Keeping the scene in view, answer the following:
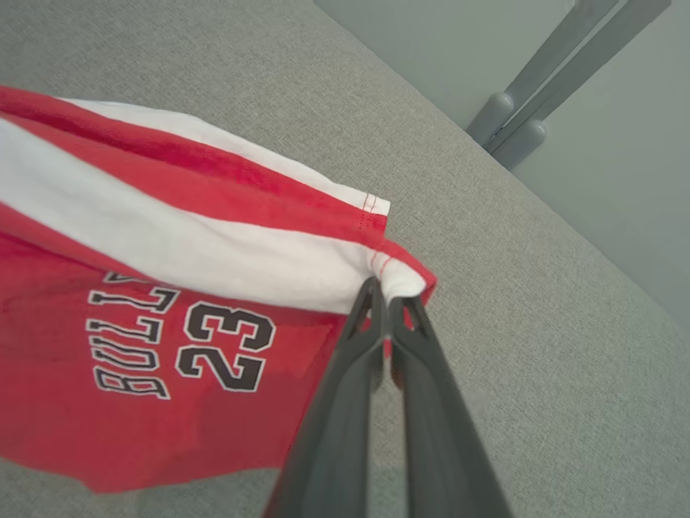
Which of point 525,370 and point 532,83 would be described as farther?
point 532,83

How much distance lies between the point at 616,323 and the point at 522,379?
0.384 ft

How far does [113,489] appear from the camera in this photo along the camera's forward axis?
168 mm

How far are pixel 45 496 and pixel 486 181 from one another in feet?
1.108

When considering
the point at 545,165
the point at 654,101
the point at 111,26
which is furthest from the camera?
the point at 545,165

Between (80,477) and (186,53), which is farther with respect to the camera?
(186,53)

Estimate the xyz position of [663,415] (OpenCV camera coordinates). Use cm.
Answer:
(25.7, 12.7, 25.9)

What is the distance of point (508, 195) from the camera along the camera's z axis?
29.6 cm

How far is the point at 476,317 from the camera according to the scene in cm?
24.0

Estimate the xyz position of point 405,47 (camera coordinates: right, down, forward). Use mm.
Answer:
(99, -345, 564)

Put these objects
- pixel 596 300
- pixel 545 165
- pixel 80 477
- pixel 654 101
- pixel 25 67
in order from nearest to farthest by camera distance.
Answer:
1. pixel 80 477
2. pixel 25 67
3. pixel 596 300
4. pixel 654 101
5. pixel 545 165

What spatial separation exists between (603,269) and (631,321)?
5.0cm

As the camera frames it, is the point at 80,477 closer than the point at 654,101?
Yes

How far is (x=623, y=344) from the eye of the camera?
0.891 ft

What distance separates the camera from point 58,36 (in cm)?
23.2

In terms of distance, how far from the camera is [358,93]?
28.5 cm

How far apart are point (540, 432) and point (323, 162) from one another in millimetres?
236

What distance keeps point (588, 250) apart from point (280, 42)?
1.041 ft

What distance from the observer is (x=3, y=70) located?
217 mm

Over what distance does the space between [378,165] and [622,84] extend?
383mm

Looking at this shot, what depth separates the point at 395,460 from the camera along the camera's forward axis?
0.656ft

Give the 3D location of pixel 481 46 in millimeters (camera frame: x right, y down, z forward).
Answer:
(195, -305, 487)

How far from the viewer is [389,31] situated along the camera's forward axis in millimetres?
563
